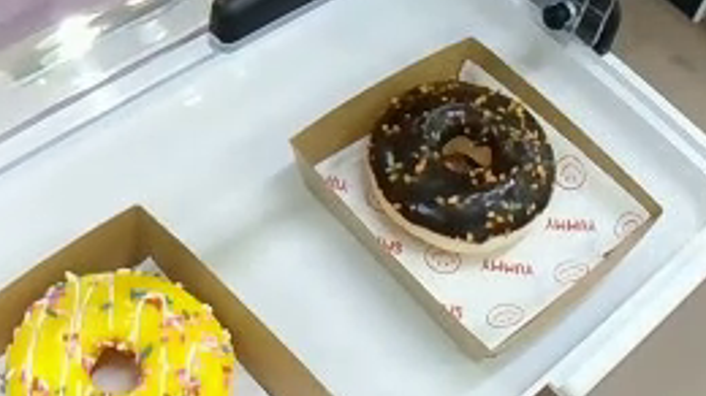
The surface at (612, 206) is 1.9 centimetres above the table.
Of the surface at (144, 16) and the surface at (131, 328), the surface at (131, 328) is lower.
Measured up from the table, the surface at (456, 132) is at 3.4 centimetres.
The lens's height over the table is 41.0 centimetres.
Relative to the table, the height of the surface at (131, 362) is 2.7 centimetres.
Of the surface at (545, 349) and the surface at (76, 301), the surface at (76, 301) is higher.
